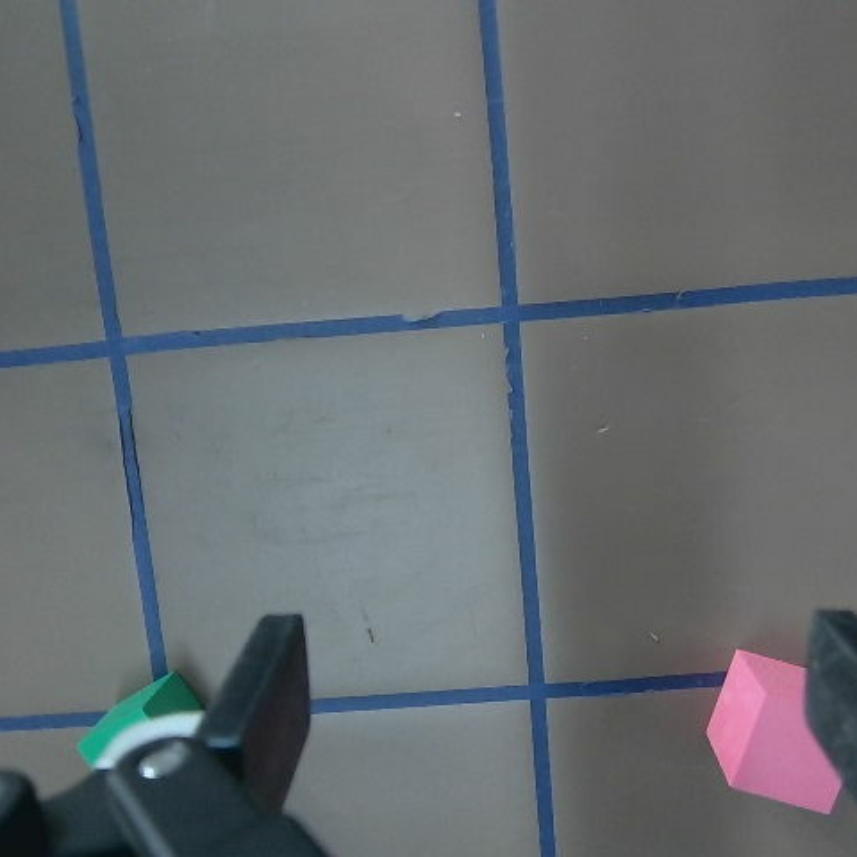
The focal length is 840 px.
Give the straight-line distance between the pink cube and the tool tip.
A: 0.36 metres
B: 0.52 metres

A: 0.36 metres

